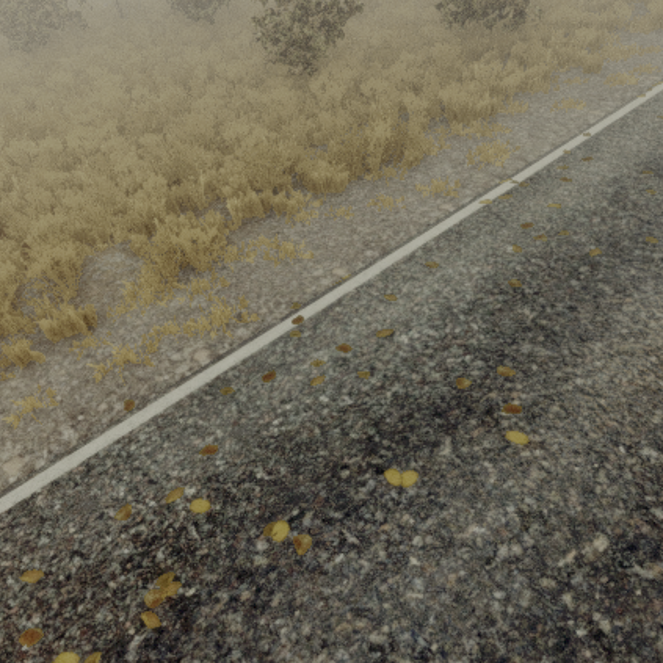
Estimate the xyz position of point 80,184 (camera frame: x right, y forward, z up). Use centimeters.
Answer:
(-446, 876, 259)

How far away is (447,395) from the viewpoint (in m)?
4.21

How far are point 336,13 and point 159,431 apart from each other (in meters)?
9.95

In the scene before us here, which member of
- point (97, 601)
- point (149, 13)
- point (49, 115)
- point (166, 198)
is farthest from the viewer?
point (149, 13)

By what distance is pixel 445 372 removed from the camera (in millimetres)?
4431

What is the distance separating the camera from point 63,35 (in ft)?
58.4

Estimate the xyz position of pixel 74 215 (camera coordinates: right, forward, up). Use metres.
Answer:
(-3.82, 7.27, 1.71)

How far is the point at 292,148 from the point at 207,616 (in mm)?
6645

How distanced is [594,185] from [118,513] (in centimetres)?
669

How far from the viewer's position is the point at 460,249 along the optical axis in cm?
599

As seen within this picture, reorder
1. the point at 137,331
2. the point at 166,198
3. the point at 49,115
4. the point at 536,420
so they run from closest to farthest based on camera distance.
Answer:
the point at 536,420, the point at 137,331, the point at 166,198, the point at 49,115

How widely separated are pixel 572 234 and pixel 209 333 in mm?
4166

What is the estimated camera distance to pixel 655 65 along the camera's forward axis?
10.9 metres

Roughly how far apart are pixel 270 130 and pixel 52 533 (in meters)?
8.07

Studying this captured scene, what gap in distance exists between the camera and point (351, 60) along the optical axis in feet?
37.9

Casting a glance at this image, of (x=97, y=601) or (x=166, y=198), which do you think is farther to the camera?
(x=166, y=198)

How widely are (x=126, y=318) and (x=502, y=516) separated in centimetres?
440

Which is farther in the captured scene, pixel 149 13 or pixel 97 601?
pixel 149 13

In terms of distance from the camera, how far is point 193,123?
9023mm

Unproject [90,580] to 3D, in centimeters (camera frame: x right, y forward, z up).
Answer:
(-162, 307, -168)

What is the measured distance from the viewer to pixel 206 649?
8.91 ft

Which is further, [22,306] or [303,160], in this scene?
[303,160]

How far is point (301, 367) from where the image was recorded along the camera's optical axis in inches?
182
